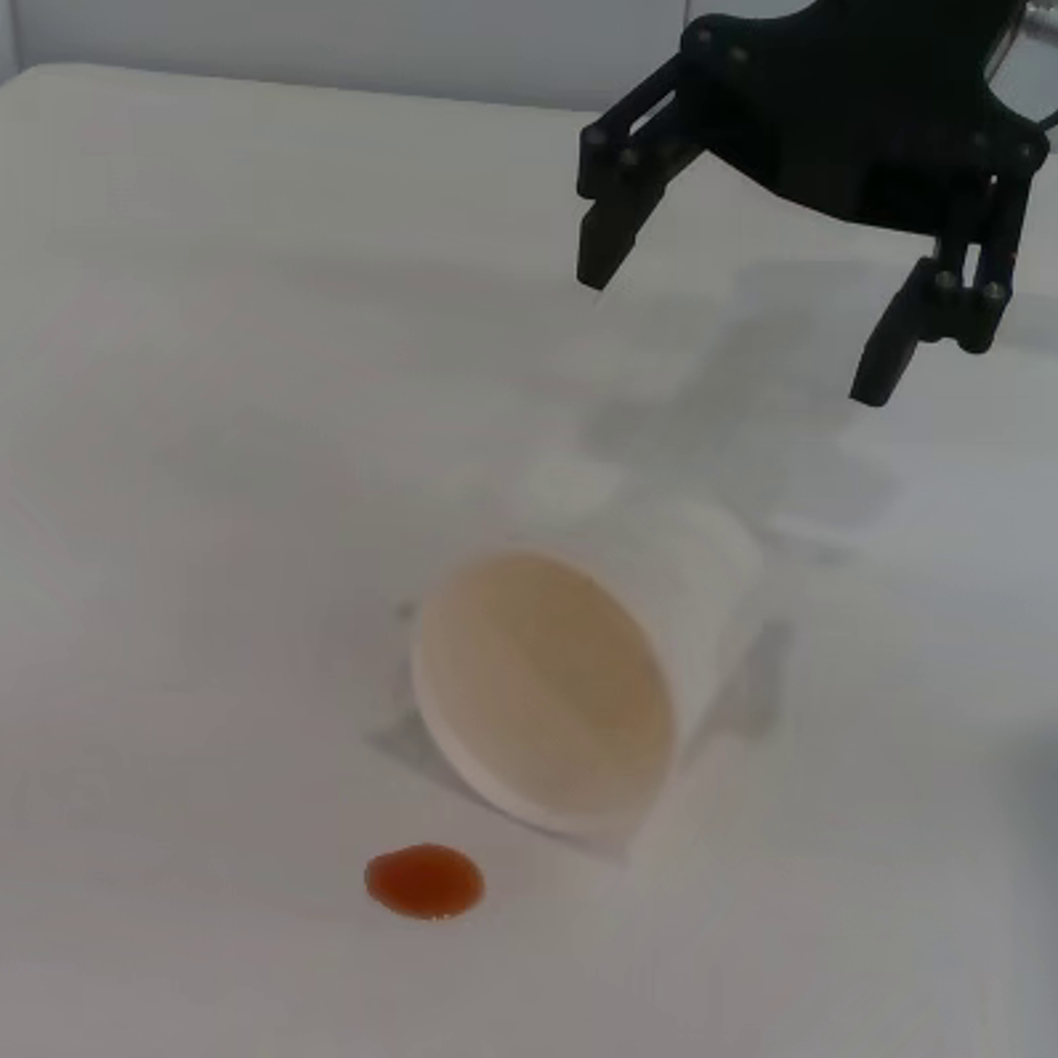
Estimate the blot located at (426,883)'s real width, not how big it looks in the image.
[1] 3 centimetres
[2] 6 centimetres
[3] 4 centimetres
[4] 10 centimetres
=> [1]
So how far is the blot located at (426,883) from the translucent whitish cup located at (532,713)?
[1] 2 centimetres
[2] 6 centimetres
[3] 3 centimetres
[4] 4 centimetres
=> [2]
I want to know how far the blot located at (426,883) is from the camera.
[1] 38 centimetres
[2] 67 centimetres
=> [1]
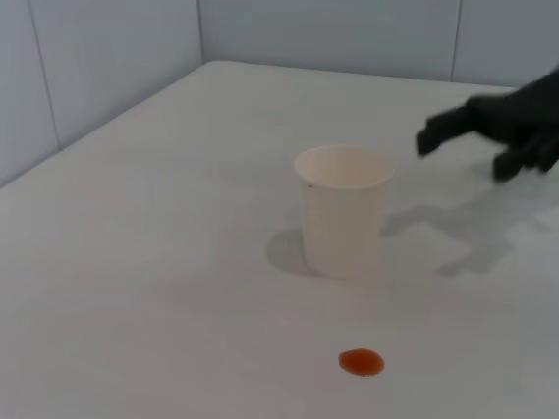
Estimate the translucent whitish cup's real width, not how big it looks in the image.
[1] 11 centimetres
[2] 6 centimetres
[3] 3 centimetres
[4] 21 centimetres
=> [2]
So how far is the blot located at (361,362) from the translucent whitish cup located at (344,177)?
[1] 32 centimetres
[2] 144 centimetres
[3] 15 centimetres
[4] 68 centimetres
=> [3]
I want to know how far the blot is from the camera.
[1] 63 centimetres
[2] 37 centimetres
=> [2]
